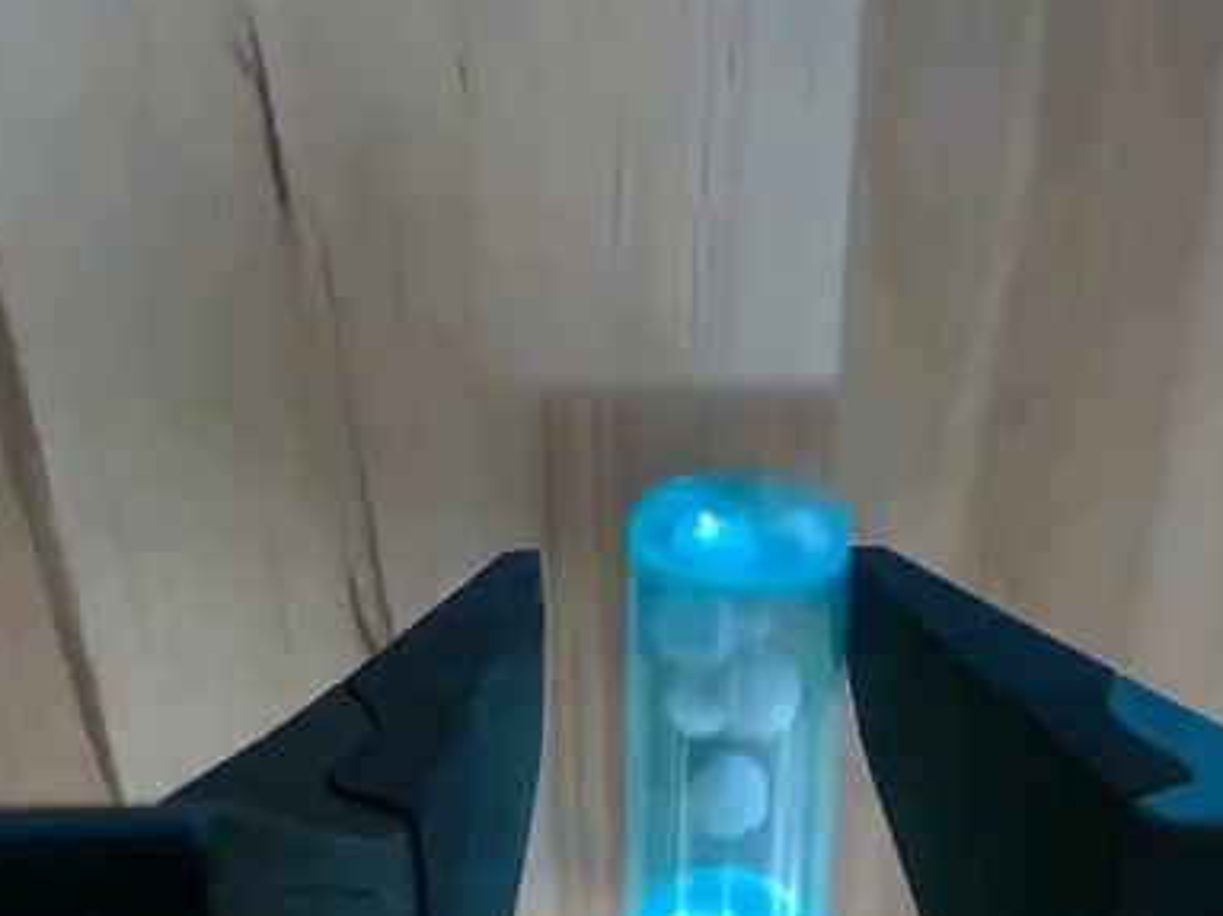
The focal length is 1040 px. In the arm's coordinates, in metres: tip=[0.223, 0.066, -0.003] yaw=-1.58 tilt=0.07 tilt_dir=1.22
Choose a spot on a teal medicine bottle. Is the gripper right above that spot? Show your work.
Teal medicine bottle: pixel (736, 719)
Going straight down, the gripper lands at: (711, 589)
Offset right in the image ~ 0.003 m
Offset up in the image ~ -0.015 m
Image right, in the arm's axes = (cos(yaw), sin(yaw)) = (cos(-1.58), sin(-1.58)) = (-0.009, -1.000)
Image up, in the arm's axes = (-sin(yaw), cos(yaw)) = (1.000, -0.009)
Move = offset right * image right + offset up * image up = 0.003 * (-0.009, -1.000) + (-0.015) * (1.000, -0.009) = (-0.015, -0.003) m
New position = tip + move = (0.223, 0.066) + (-0.015, -0.003) = (0.208, 0.063) m
Length of the move = sqrt((-0.015)**2 + (-0.003)**2) = 0.015 m
Lined up (within 0.02 m)? 0.015 < 0.02, so yes
